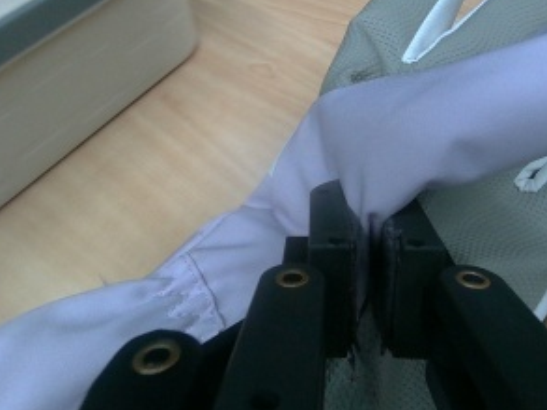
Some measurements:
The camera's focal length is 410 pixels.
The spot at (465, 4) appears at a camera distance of 11.5in.
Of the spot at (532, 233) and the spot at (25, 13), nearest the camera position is the spot at (532, 233).
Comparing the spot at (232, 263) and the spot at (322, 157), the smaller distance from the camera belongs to the spot at (322, 157).
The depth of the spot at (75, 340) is 7.9in.
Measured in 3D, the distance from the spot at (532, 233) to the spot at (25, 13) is 8.6in.
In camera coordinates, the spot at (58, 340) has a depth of 7.9in.
